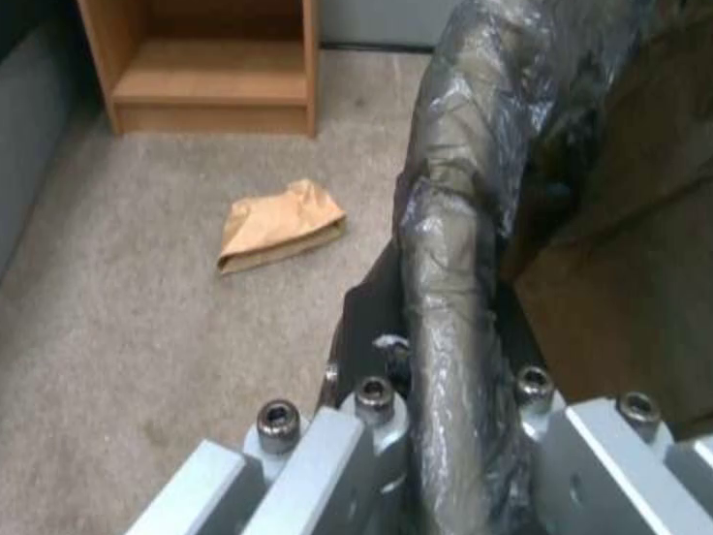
the spot at [520, 58] range from camera (mm): 129
the spot at [266, 132] distance from lens (mm): 930
estimated depth of the spot at [687, 215] (mm): 190
the spot at [170, 194] depth (mm): 821
the spot at [207, 524] distance from lens (mm): 79
the spot at [331, 284] z-depth (mm): 705
